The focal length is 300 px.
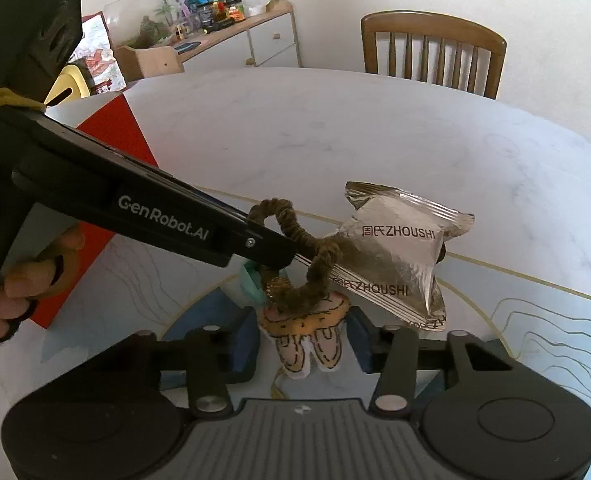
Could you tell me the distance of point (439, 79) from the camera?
2.606 ft

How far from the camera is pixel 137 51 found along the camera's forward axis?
585 mm

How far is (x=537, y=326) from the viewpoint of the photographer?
14.8 centimetres

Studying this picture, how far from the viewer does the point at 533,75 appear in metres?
0.67

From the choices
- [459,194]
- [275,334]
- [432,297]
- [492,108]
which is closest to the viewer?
[275,334]

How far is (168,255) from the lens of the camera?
0.23 m

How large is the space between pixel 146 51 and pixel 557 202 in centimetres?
82.2

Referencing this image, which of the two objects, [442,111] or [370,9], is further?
[370,9]

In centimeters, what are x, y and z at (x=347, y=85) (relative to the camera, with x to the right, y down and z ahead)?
(7.1, -21.3, 38.4)

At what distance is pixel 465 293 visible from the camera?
0.17 meters

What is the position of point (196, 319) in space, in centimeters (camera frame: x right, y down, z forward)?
(-6.5, 5.2, 19.2)

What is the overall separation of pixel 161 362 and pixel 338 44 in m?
1.16

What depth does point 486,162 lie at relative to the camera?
0.25 metres

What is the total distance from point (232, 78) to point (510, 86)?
90.1 cm

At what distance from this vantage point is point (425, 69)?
798 mm

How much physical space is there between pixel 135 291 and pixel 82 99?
247 millimetres

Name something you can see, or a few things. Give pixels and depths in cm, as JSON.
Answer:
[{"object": "blue patterned mat", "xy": [551, 335], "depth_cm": 14.0}, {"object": "small cloth tooth", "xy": [304, 335], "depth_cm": 12.7}, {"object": "red box", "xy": [115, 130], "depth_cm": 23.6}]

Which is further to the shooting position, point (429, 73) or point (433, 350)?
point (429, 73)
